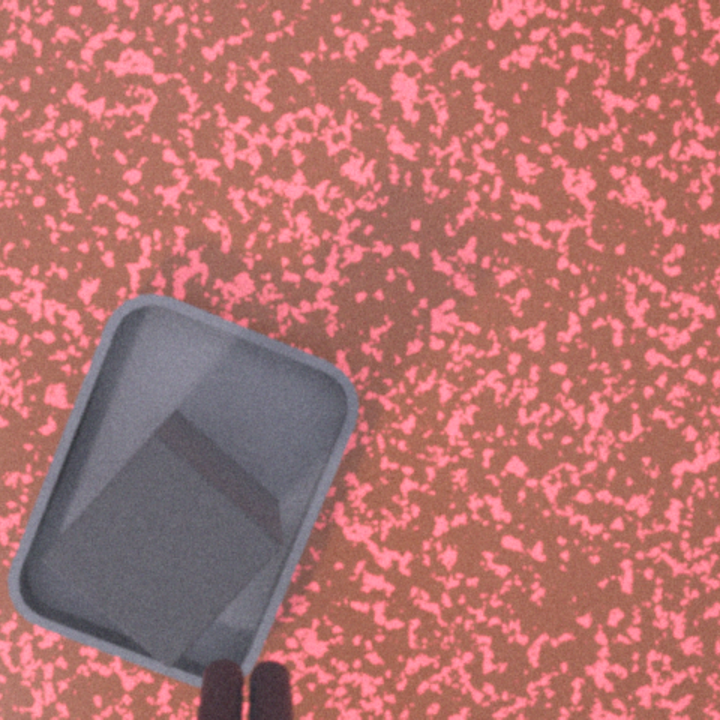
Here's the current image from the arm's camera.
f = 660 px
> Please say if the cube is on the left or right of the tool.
left
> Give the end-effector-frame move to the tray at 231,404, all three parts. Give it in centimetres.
left 0.9 centimetres, up 3.2 centimetres, forward 14.8 centimetres
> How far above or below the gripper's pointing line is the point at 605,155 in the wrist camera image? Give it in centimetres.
up 13.1 centimetres
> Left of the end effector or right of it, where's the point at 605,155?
right
